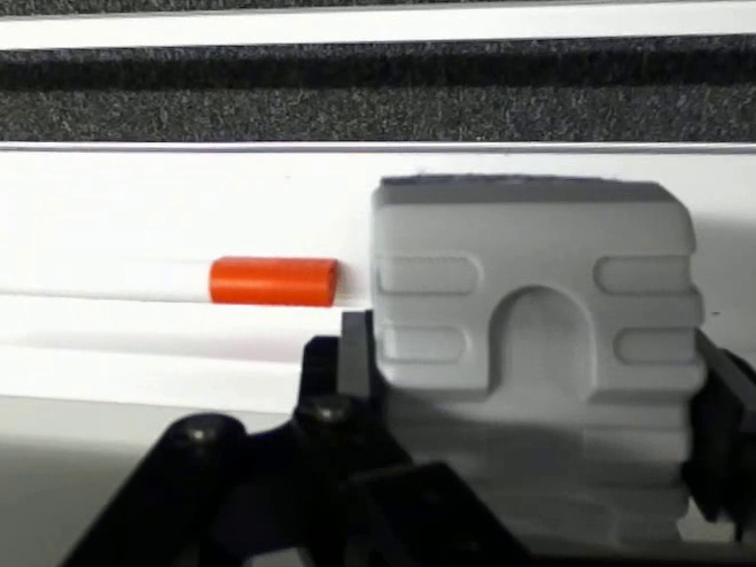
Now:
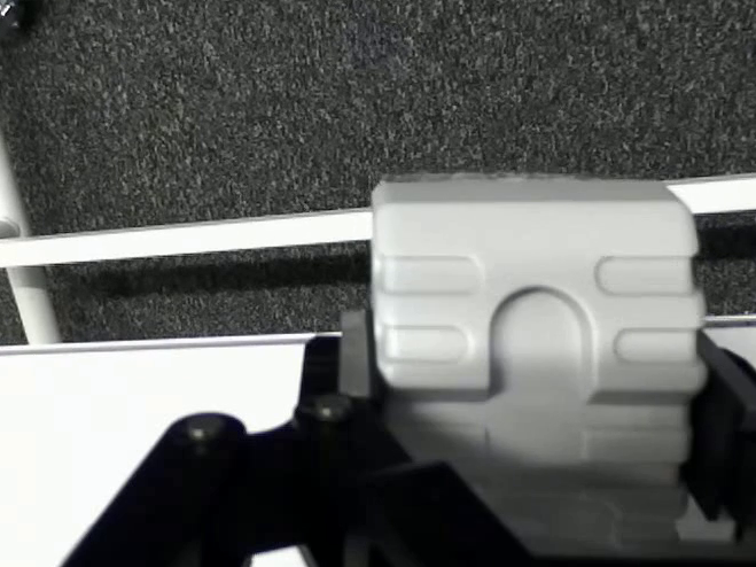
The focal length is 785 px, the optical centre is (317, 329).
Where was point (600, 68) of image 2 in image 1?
out of view
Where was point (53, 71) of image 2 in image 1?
out of view
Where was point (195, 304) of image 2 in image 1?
out of view
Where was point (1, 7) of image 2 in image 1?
out of view
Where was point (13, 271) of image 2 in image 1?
out of view
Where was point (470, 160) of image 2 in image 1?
out of view
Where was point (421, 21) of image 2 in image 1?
out of view
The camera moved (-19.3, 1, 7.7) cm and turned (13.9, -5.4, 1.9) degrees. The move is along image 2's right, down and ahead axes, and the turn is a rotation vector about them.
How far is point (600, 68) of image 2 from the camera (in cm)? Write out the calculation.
Same point in image 1: out of view, so can't triangulate
Depth: about 79.5 cm
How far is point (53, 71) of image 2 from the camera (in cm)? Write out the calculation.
Same point in image 1: out of view, so can't triangulate
Depth: about 93.7 cm
